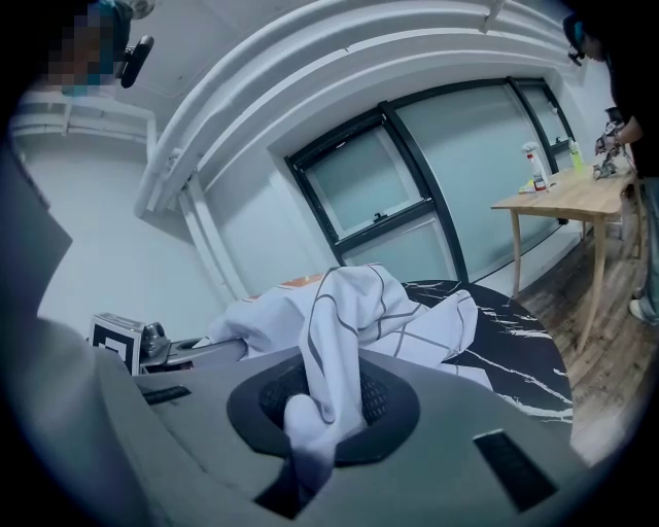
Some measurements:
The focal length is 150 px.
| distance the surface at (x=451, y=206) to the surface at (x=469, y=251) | 41.5cm |
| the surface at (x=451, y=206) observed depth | 99.2cm |
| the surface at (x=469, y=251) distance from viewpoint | 104.5cm |
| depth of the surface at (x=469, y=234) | 101.0cm |
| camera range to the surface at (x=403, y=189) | 107.9cm |
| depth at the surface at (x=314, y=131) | 94.5cm |
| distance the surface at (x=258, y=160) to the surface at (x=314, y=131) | 45.9cm |
